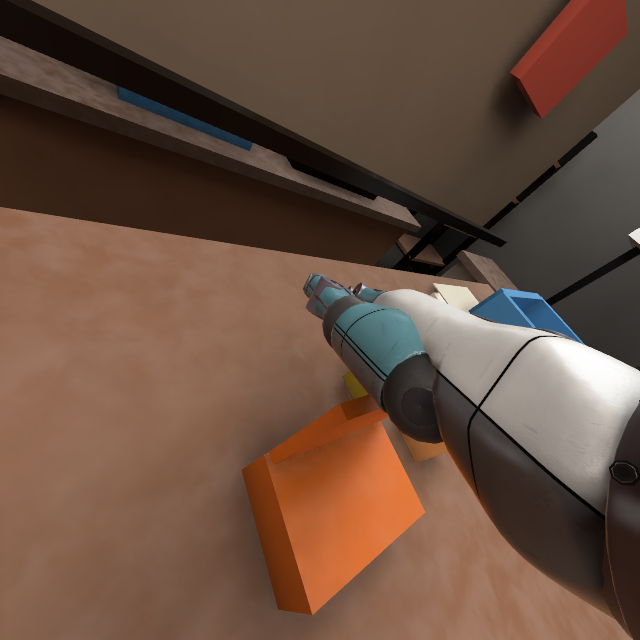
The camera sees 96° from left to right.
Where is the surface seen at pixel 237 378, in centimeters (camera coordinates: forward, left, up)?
(30.4, 8.8, -6.2)

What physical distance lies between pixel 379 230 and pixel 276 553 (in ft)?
6.50

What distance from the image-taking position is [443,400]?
0.08m

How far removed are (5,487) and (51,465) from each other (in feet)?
0.07

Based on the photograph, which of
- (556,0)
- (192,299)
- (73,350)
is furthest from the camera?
(556,0)

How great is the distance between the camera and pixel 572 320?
2.08 metres

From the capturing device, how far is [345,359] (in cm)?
12.4

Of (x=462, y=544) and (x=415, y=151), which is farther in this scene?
(x=415, y=151)

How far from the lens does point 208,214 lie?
4.401ft

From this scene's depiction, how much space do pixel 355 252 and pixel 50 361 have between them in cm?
198.4

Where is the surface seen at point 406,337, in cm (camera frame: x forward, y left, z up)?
(10.3, -3.1, -0.6)

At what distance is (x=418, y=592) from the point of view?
0.28 meters

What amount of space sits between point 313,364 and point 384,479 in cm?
15.6

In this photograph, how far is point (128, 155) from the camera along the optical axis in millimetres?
1017

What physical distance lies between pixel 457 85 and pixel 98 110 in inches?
38.91

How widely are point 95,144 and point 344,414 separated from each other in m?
1.28

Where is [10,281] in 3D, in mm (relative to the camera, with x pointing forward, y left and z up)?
(242, 264, 33)

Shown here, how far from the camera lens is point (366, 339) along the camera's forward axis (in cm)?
11.2

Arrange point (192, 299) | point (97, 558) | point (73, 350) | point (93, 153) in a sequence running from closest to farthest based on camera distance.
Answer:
point (97, 558) < point (73, 350) < point (192, 299) < point (93, 153)

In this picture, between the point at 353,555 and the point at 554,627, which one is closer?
the point at 353,555

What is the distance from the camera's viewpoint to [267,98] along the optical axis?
1.522 ft

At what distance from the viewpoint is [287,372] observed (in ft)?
1.13

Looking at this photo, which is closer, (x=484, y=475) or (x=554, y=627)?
(x=484, y=475)
